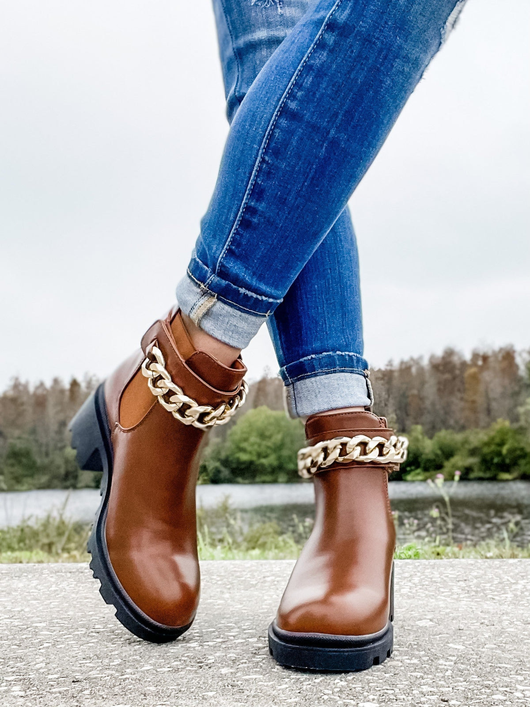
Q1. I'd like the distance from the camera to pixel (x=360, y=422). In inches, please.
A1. roughly 32.5 inches

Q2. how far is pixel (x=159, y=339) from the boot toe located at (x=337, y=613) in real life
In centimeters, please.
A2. roughly 26.4 centimeters

